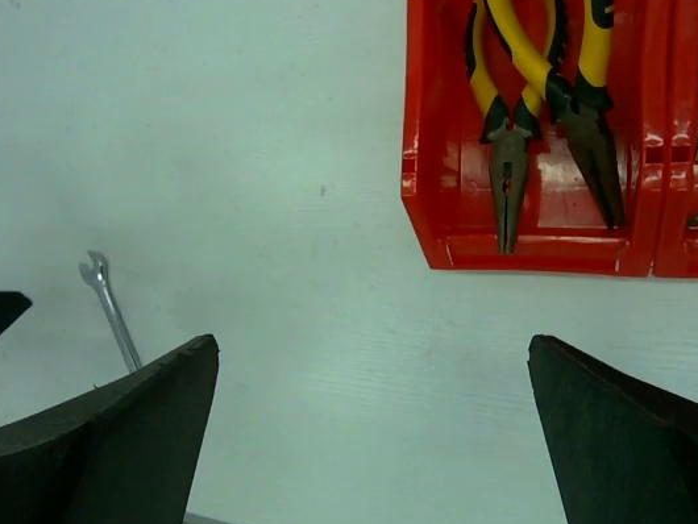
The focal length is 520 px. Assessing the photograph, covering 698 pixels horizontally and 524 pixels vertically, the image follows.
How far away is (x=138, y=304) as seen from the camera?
450mm

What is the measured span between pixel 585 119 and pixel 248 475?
0.346 metres

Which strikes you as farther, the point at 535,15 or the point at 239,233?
the point at 239,233

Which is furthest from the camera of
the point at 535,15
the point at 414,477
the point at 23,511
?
the point at 414,477

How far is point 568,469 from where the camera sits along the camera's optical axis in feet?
0.382

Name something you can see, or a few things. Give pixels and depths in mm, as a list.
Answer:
- yellow-handled pliers (530,95): 278 mm

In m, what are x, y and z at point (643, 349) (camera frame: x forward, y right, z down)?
(0.287, 0.169, 0.050)

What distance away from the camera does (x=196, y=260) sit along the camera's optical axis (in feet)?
1.384

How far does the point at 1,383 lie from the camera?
53.1cm

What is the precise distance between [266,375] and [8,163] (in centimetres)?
34.4

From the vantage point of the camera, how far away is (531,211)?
30.2 centimetres

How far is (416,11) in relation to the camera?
0.853 ft

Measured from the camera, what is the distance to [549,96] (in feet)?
0.885

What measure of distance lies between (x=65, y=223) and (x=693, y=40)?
0.493m

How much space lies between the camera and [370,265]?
0.358 metres

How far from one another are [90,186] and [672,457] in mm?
493

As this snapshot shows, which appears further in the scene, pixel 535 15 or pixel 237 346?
pixel 237 346

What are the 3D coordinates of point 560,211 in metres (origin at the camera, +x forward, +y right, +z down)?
(0.296, 0.124, -0.030)
